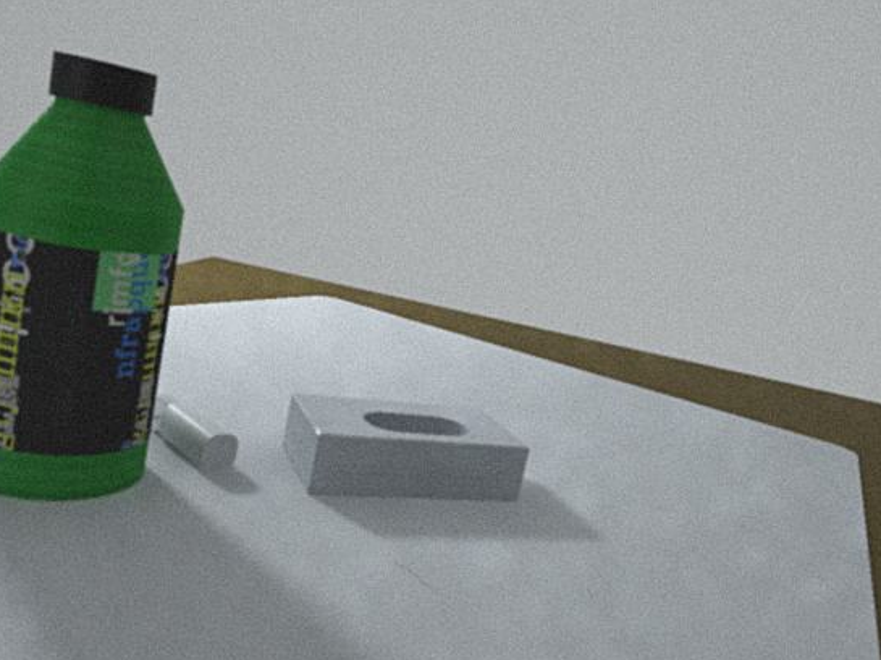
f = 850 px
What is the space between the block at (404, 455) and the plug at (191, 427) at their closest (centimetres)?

2 cm

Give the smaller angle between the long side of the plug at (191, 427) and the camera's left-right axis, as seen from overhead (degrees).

48°

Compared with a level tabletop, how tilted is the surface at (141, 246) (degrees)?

89°

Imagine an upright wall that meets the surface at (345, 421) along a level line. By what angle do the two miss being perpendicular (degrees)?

0°

